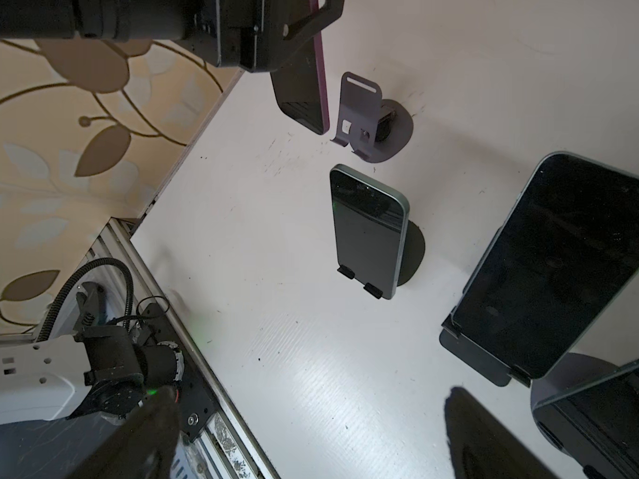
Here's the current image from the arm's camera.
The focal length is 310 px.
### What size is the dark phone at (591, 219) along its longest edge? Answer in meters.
Somewhere around 0.145 m.

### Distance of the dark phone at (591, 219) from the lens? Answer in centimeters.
Estimated at 18.8 cm.

